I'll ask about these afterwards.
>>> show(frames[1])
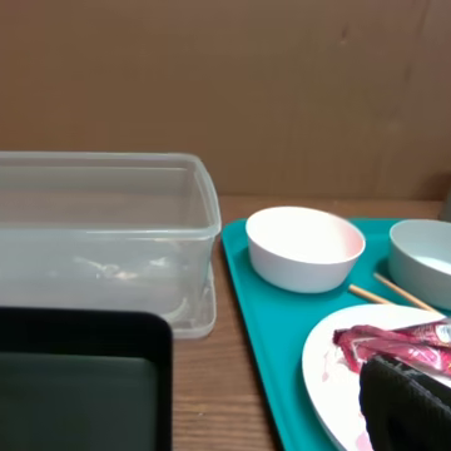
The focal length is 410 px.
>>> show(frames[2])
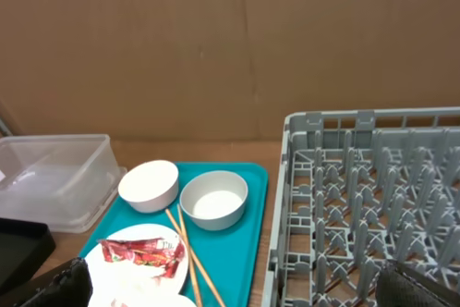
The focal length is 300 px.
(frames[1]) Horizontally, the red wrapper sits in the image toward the right.
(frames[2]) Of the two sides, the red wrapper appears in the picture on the left.
